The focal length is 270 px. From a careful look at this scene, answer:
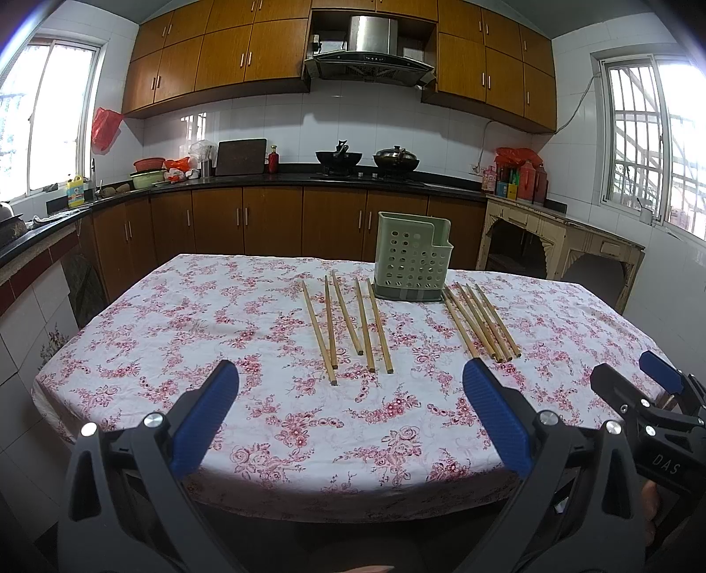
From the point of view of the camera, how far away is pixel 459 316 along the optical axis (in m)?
0.44

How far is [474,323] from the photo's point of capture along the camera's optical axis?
41.3 cm

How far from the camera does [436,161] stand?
1.97 m

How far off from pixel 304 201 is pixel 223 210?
1.732 feet

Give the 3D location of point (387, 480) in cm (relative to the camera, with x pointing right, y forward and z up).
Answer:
(2.9, 18.1, -15.9)

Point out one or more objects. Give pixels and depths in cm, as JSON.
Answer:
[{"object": "floral tablecloth", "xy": [264, 418], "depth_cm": 22.8}, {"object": "green perforated utensil holder", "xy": [411, 257], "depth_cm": 44.6}, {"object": "old cream side table", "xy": [573, 234], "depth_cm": 83.3}]

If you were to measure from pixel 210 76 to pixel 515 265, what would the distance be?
7.826ft

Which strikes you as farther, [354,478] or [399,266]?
[399,266]

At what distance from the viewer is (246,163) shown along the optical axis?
187.1 centimetres

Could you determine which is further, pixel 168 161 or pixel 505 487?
pixel 168 161

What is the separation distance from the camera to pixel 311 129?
1.85 m

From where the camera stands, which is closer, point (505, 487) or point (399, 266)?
point (505, 487)

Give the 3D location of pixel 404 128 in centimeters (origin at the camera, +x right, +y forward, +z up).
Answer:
(41.8, 186.2, 126.8)

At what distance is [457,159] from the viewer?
1964 millimetres

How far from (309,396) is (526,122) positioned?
2454 mm

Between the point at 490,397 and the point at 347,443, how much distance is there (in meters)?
0.17

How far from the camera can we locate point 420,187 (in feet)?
5.14

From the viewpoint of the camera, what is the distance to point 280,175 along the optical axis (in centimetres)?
177.1
